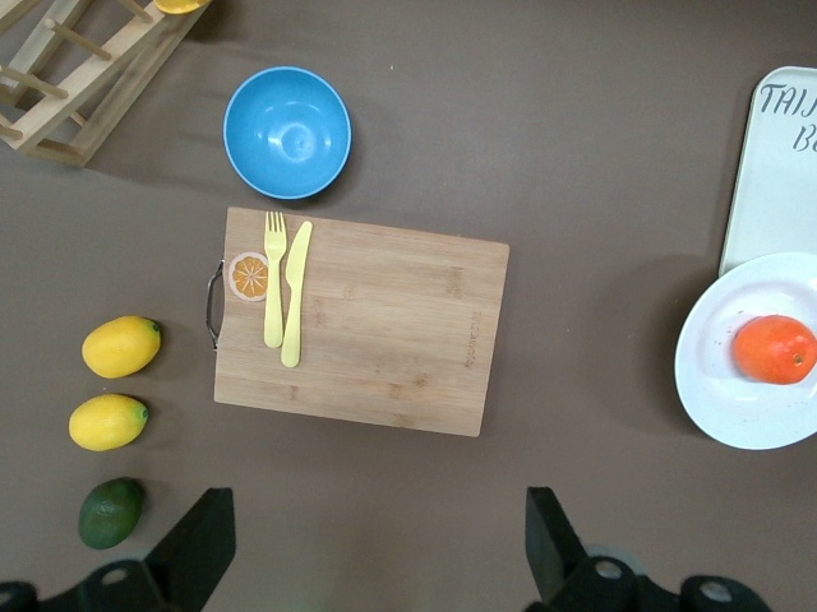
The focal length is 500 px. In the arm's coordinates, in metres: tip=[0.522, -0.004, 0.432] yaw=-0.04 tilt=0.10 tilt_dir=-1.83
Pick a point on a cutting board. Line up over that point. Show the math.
Cutting board: pixel (401, 302)
Spot straight below the gripper: (411, 299)
Error right in the picture ≈ -0.012 m
Error up in the picture ≈ -0.004 m
Picture right, in the arm's axes = (cos(yaw), sin(yaw)) = (cos(-0.04), sin(-0.04)) = (0.999, -0.040)
Picture up, in the arm's axes = (-sin(yaw), cos(yaw)) = (0.040, 0.999)
Move = error right × picture right + error up × picture up = -0.012 × (0.999, -0.040) + (-0.004) × (0.040, 0.999) = (-0.012, -0.004) m
New position = tip + move = (0.522, -0.004) + (-0.012, -0.004) = (0.510, -0.008) m
Length of the move = √((-0.012)² + (-0.004)²) = 0.013 m
Already lined up (within 0.02 m)? 0.013 < 0.02, so yes
